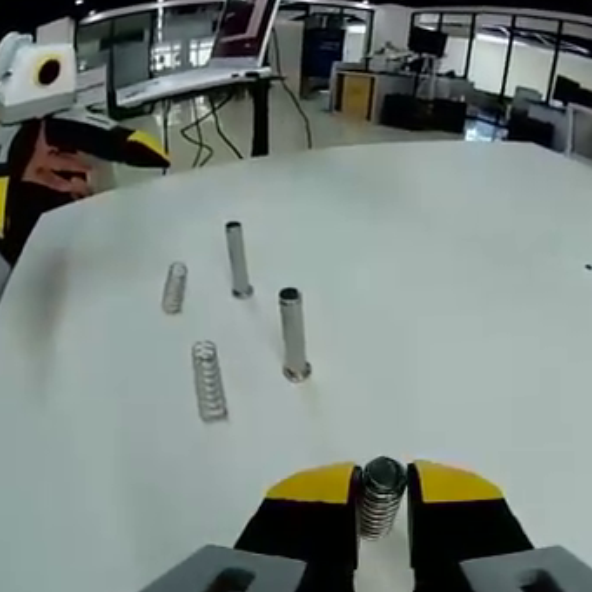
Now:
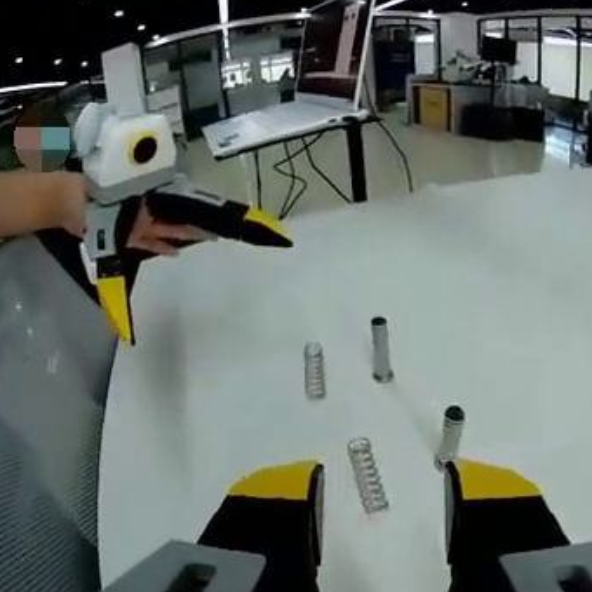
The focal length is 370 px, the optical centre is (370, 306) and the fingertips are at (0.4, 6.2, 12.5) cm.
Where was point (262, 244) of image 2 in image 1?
[141, 166]
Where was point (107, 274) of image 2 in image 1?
out of view
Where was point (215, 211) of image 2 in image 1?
[103, 135]
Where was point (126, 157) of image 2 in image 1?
[31, 79]
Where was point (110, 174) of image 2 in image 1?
[15, 95]
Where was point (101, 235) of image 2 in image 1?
out of view
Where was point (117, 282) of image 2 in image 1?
[2, 181]
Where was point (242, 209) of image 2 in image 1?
[127, 133]
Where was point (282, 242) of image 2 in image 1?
[161, 163]
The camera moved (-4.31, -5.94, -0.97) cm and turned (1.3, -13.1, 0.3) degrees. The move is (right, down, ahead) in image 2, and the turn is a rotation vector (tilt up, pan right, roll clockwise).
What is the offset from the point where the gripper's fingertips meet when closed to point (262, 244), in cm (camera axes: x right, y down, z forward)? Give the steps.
In image 1: (141, 166)
Lens distortion: too large to triangulate
Depth by eye ≈ 29.7 cm
Right of the camera ≈ -9.1 cm
Down from the camera ≈ -5.2 cm
Offset = (right, down, depth) − fingertips = (-9.1, -5.2, 29.7) − (0.4, 6.2, 12.5) = (-9.5, -11.4, 17.2) cm
Is that point where the fingertips would close? no
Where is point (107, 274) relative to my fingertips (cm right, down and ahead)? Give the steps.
In image 1: out of view, so can't triangulate
Depth by eye ≈ 19.4 cm
Right of the camera ≈ -17.0 cm
Down from the camera ≈ -2.1 cm
Offset = (right, down, depth) − fingertips = (-17.0, -2.1, 19.4) − (0.4, 6.2, 12.5) = (-17.4, -8.3, 6.9) cm
Is that point where the fingertips would close? no
